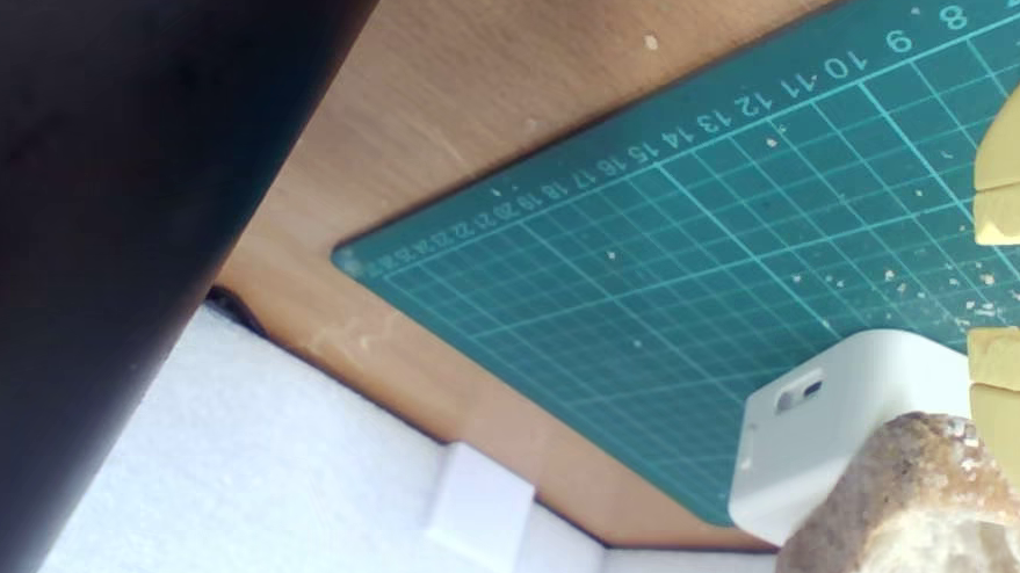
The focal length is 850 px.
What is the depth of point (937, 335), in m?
0.325
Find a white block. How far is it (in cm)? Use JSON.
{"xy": [480, 503], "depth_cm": 58.6}
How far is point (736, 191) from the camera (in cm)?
29.6
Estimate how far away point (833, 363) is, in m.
0.346
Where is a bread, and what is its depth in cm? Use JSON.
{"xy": [925, 550], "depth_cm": 28.5}
